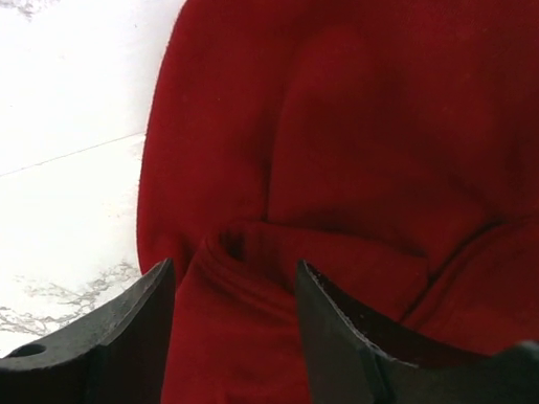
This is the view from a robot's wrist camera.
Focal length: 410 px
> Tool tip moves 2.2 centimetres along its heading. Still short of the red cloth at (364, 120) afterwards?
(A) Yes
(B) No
(A)
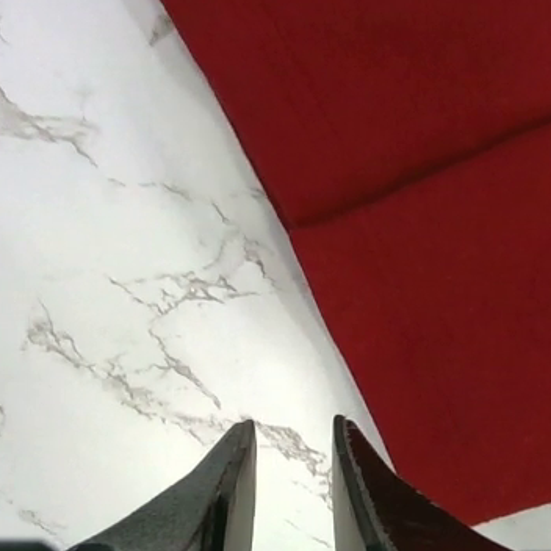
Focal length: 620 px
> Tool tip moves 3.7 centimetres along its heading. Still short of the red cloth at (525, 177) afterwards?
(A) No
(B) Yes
(B)
